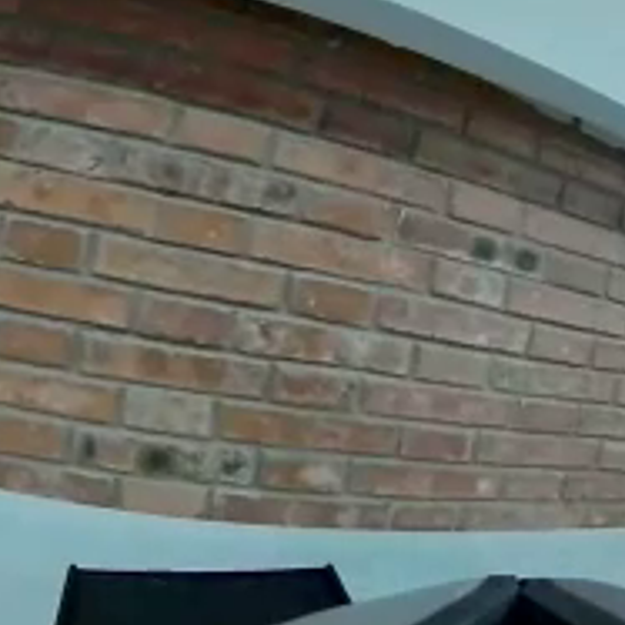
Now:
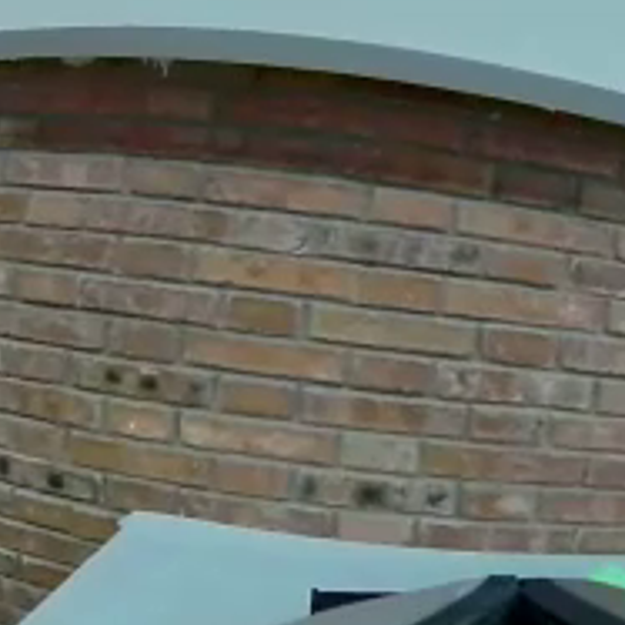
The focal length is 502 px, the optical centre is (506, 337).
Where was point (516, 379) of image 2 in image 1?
[327, 336]
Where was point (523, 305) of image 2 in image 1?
[341, 256]
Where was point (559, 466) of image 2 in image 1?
[371, 434]
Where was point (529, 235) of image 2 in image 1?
[354, 179]
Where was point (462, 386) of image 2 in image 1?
[266, 340]
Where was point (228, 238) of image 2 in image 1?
[15, 152]
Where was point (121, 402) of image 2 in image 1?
out of view
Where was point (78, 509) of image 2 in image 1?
out of view
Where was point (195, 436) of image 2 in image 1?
out of view
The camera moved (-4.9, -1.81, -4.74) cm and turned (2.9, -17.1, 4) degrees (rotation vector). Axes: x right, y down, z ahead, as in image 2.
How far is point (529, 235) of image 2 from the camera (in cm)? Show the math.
Match in image 1: (354, 179)
Lens distortion: too large to triangulate
Depth by eye ≈ 70.5 cm
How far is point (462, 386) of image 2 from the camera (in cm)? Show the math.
Match in image 1: (266, 340)
Lens distortion: too large to triangulate
Depth by eye ≈ 70.1 cm
